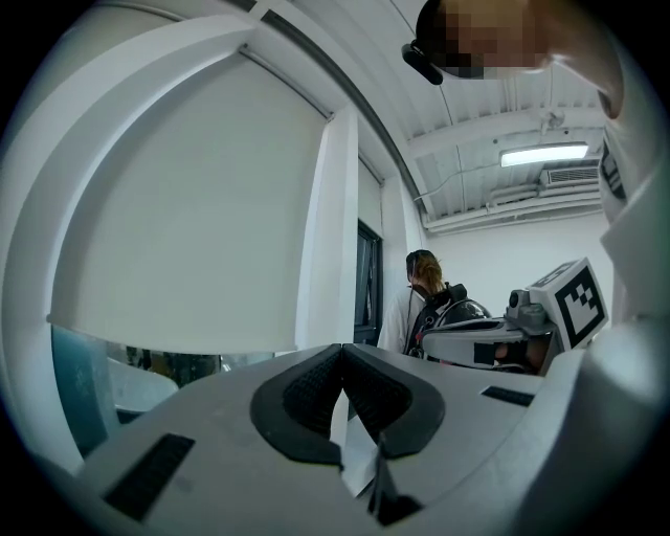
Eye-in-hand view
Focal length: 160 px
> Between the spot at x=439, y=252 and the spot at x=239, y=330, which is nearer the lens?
The spot at x=239, y=330.
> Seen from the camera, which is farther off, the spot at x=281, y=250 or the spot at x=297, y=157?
The spot at x=297, y=157.
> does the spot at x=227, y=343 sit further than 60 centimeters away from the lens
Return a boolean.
False
